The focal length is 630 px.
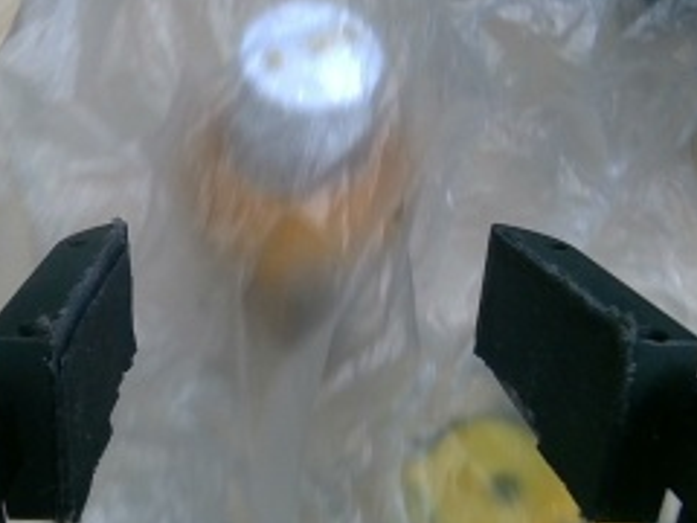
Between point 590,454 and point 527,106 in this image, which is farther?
point 527,106

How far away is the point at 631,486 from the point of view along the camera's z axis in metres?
0.081

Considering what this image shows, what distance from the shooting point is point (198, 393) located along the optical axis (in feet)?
0.791

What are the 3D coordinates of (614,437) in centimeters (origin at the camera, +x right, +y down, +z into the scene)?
(3.0, 2.0, 7.9)

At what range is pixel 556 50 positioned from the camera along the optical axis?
12.86 inches

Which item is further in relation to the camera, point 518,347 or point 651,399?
point 518,347

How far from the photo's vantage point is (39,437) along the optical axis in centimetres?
6.8

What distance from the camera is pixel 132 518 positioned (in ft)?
0.738

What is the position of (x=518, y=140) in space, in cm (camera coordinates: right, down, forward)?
(8.0, -5.8, 31.5)

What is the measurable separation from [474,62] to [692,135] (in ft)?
0.391

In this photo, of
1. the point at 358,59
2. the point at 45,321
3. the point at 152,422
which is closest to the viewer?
the point at 45,321

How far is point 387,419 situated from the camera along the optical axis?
0.796ft

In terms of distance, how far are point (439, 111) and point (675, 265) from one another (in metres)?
0.122

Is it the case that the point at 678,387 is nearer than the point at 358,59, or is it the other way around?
the point at 678,387

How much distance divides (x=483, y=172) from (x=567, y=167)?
0.128 ft

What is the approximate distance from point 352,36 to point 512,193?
0.638 feet

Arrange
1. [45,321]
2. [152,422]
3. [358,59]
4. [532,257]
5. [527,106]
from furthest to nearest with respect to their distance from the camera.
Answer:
[527,106] > [152,422] > [358,59] > [532,257] > [45,321]

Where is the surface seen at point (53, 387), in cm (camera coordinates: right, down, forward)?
(-3.3, 1.4, 6.6)

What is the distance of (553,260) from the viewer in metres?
0.093

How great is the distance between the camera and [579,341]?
0.084m

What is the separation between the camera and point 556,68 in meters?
0.325

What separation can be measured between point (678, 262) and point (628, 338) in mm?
247

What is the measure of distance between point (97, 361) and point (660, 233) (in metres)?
0.281
